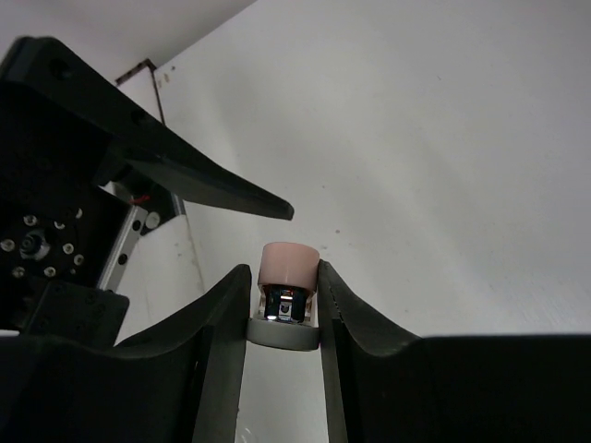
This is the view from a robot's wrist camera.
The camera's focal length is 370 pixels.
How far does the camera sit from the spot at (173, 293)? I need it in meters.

Looks like 0.535 meters.

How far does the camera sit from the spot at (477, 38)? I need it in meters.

Looks like 0.493 meters.

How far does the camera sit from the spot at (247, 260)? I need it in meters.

Looks like 0.507 meters.

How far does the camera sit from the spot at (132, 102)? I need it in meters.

Looks like 0.154 meters.

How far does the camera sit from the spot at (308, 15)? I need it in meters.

Looks like 0.640 meters.

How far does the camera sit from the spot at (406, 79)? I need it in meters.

Looks like 0.513 meters.

